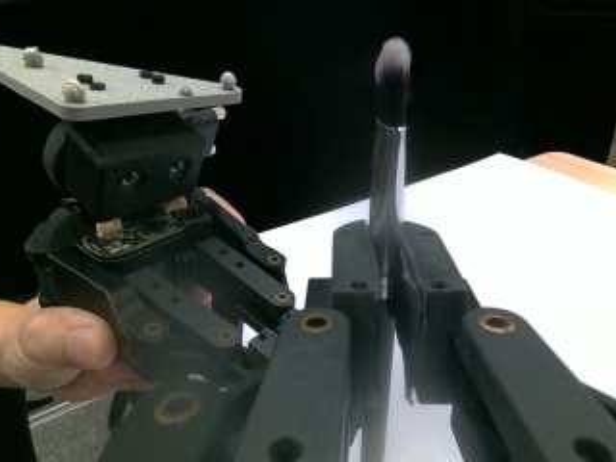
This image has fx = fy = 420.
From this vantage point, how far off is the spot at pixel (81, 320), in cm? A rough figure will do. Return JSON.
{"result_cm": 14}
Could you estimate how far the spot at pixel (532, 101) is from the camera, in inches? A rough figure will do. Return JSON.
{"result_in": 52}
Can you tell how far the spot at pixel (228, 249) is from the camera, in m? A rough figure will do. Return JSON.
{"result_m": 0.17}
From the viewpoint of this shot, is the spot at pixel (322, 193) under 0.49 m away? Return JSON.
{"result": false}
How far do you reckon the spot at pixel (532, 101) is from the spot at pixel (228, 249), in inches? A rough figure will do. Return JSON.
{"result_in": 57}
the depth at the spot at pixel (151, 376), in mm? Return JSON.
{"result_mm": 136}
